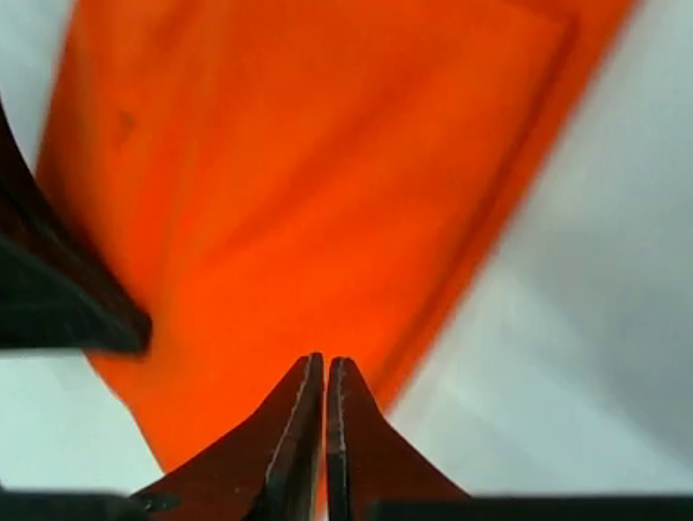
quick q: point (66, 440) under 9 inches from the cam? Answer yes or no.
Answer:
no
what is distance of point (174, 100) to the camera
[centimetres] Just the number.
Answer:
27.4
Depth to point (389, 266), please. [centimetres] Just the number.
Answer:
21.3
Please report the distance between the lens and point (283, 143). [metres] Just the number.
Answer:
0.233
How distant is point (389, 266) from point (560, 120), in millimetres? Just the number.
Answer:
64
